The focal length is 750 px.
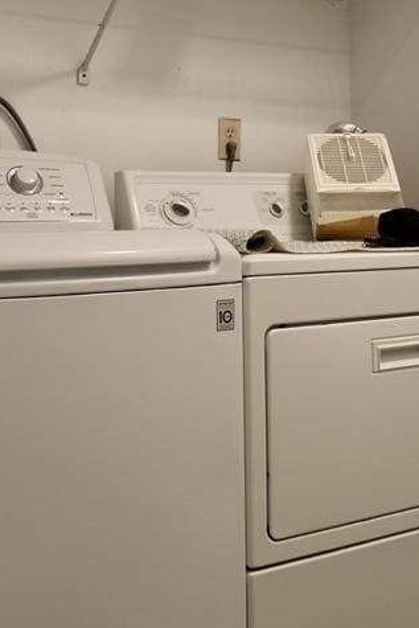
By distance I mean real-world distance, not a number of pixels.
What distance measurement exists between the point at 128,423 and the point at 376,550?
585mm

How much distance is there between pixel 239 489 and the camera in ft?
4.24

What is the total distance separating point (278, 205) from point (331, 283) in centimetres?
49

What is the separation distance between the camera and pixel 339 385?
1373 millimetres

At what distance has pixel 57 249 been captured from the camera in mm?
1102

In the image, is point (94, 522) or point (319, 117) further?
point (319, 117)

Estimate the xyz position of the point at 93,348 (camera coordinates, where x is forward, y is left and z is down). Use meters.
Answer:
(1.14, 0.18, 0.05)

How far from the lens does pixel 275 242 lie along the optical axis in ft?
4.50

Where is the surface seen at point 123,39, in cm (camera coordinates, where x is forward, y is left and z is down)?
(188, 22, -70)

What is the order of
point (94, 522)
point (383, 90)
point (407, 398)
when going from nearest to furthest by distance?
point (94, 522) → point (407, 398) → point (383, 90)

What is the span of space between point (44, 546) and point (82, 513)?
7 cm

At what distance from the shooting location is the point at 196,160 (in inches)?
78.9

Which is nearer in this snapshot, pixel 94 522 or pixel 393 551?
pixel 94 522

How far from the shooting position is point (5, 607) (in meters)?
1.11

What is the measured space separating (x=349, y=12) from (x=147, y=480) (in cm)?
165

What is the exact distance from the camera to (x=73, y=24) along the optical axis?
180 cm

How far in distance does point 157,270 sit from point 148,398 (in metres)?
0.20

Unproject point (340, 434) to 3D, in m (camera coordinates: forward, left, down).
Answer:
(1.38, -0.24, 0.22)

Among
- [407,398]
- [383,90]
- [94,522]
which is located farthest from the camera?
[383,90]

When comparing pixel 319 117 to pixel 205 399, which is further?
pixel 319 117

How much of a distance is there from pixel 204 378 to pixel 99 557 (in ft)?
1.02

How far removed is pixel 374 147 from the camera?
1.79 m

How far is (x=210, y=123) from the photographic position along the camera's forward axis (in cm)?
202
